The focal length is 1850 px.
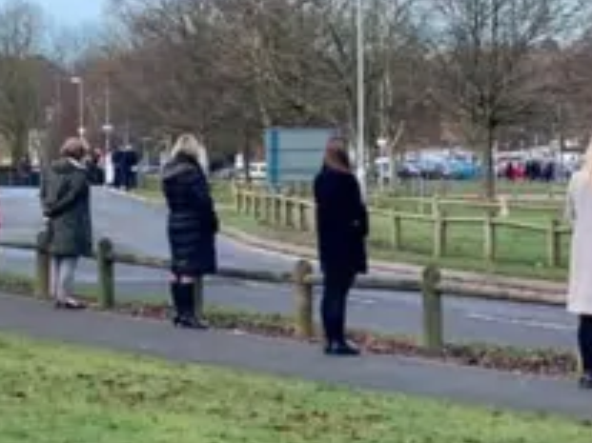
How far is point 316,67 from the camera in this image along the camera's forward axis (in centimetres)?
5909

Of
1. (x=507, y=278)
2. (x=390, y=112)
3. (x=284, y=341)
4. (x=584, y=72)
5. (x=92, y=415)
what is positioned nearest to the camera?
(x=92, y=415)

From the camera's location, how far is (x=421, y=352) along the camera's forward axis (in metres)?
16.0

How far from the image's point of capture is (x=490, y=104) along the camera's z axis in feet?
184

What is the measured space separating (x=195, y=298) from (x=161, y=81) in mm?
59042

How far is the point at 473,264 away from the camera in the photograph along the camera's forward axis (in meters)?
31.3

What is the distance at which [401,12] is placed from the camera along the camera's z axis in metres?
58.7

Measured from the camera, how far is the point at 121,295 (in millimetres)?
22071

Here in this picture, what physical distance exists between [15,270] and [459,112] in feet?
111

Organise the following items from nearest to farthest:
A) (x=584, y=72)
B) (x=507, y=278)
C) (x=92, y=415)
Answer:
(x=92, y=415), (x=507, y=278), (x=584, y=72)

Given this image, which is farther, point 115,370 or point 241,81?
point 241,81

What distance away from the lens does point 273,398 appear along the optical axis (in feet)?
40.3

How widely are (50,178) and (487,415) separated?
9.29 metres

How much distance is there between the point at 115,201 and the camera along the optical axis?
2533 inches

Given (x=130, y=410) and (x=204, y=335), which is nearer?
(x=130, y=410)

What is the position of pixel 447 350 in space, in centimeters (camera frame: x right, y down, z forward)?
(132, 113, 1613)

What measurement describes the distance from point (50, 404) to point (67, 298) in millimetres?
8604

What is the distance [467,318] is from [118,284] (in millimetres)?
5898

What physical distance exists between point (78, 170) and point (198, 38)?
5022 cm

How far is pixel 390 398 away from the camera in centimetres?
1251

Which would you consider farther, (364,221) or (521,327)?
(521,327)

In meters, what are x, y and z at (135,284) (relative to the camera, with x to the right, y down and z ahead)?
(-2.04, 0.81, 23.99)

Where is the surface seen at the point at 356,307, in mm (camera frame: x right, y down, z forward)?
(680, 971, 20942)
